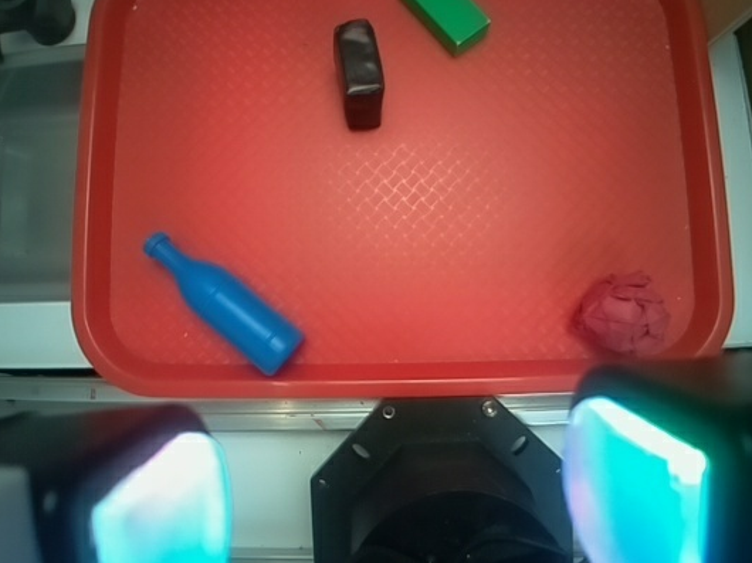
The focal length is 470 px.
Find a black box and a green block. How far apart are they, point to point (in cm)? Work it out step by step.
Black box: at (361, 71), depth ≈ 25.7 cm
Green block: at (444, 9), depth ≈ 29.5 cm
Offset across the image ≈ 7.6 cm
Depth offset = 29.5 - 25.7 = 3.8 cm
Distance = √(offset across the image² + depth offset²) = √(7.6² + 3.8²) = 8.5 cm
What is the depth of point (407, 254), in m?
0.292
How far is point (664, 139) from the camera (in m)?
0.303
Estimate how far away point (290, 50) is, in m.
0.302
